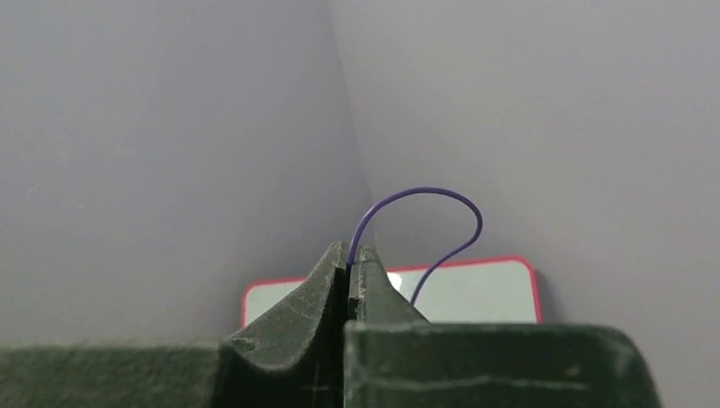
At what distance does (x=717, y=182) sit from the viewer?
43.2 cm

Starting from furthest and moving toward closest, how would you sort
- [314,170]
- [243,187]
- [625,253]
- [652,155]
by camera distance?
[314,170] → [243,187] → [625,253] → [652,155]

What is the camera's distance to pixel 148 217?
0.657 m

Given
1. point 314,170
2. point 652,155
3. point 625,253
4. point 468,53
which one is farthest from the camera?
point 314,170

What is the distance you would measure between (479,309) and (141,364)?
634 mm

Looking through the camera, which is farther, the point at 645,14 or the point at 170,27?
the point at 170,27

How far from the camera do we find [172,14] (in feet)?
1.989

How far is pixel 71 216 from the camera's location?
59.6 cm

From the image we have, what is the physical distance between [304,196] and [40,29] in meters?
0.419

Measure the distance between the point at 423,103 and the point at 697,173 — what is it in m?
0.351

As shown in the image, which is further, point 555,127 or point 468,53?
point 468,53

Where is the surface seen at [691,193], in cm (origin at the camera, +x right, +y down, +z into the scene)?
(31.6, -1.0, 45.4)

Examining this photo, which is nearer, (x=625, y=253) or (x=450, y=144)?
(x=625, y=253)

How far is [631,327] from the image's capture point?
57.1cm

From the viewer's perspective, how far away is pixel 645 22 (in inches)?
16.56

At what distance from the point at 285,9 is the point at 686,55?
0.510 meters

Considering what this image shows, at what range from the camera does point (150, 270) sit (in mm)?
678

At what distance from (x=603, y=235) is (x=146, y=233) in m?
0.573

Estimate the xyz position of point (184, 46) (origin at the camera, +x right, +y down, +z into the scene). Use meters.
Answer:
(-0.223, -0.200, 0.626)

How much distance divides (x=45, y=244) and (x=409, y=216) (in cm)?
51.7

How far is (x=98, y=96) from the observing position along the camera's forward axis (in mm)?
580

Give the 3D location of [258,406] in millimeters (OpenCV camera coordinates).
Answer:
(-9, 18, 44)

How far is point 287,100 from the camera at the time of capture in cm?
74.3
